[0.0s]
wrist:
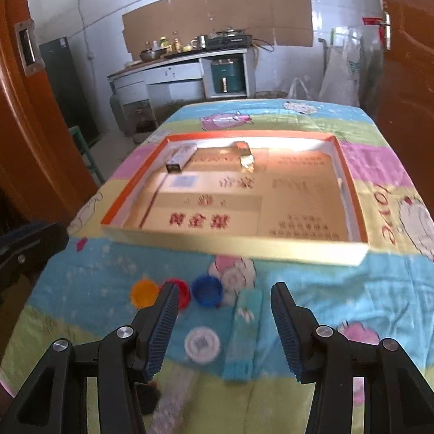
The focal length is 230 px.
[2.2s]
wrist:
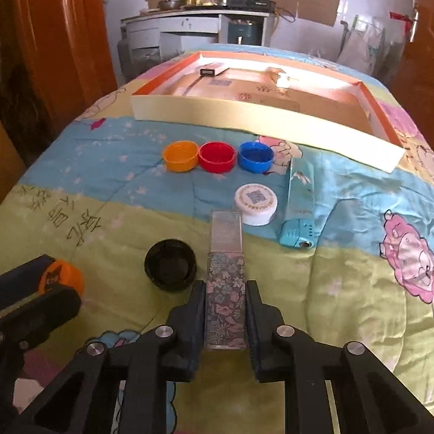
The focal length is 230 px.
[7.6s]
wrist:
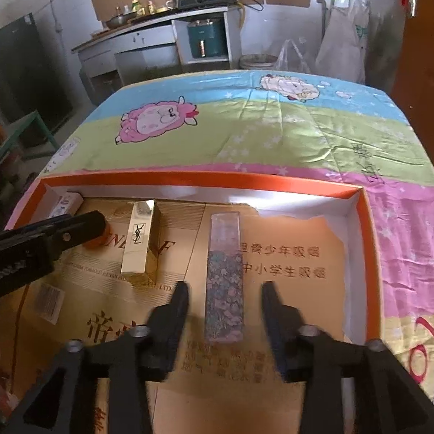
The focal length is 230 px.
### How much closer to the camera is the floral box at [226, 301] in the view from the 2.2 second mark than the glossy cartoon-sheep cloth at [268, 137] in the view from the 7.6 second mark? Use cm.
11.1

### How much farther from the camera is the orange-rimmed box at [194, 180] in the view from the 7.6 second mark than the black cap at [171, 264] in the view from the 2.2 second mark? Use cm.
2.9

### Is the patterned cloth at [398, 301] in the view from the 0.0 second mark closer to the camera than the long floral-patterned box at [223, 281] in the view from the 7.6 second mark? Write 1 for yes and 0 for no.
0

